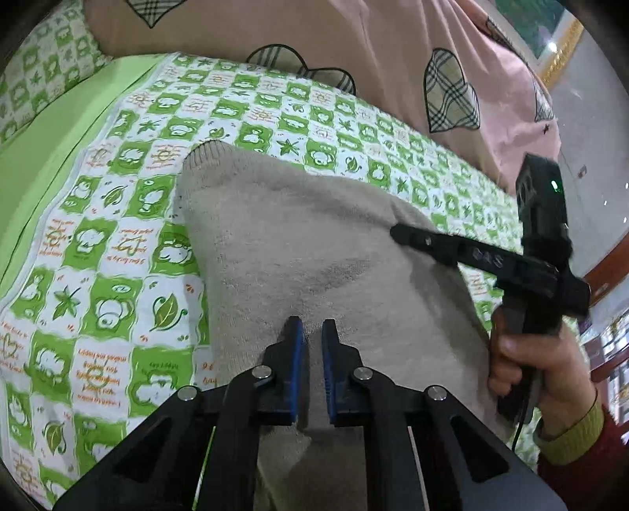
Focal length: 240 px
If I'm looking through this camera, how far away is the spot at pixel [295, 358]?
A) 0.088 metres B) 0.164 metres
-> A
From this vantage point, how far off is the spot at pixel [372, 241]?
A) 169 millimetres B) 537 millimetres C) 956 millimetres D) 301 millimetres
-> A
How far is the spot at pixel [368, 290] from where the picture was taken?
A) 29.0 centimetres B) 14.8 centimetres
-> B
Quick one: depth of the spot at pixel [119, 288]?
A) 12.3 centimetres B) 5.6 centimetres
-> A
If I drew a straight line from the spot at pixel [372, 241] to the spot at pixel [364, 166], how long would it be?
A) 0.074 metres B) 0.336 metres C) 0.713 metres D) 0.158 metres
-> D
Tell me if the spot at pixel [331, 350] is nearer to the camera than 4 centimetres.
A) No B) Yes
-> A
